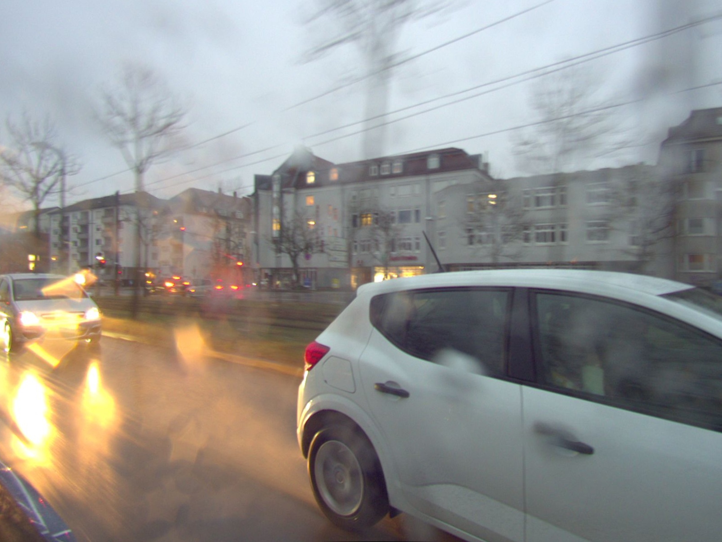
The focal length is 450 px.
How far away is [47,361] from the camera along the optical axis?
10348 mm

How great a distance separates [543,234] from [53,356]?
130 feet

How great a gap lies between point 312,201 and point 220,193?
37.8m

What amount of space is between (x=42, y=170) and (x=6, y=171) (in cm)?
123

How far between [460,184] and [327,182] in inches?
763

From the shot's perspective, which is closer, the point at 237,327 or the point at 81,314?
the point at 81,314

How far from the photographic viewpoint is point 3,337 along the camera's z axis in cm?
1026

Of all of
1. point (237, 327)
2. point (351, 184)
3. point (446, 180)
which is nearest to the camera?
point (237, 327)

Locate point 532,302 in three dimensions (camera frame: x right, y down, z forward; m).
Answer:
(0.77, 0.14, 1.97)

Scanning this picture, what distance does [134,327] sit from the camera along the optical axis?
481 inches

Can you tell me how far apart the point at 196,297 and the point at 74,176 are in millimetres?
13841

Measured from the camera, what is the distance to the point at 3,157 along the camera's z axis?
737 inches

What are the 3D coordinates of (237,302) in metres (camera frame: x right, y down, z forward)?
(-7.02, 1.76, 26.07)

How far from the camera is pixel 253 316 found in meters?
16.7

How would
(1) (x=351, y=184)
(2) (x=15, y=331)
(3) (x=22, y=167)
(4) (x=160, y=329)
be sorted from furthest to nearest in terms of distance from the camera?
(1) (x=351, y=184)
(3) (x=22, y=167)
(4) (x=160, y=329)
(2) (x=15, y=331)

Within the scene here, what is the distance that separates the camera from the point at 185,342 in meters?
9.46

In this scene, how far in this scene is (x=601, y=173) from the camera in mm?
38676

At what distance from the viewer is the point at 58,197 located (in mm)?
19801

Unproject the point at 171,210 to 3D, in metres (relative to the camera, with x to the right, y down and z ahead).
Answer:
(-14.04, -4.38, 34.25)

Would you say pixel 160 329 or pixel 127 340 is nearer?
pixel 127 340

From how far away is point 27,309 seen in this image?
10.4m

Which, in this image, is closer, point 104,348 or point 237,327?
point 104,348

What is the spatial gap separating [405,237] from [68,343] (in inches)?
1815
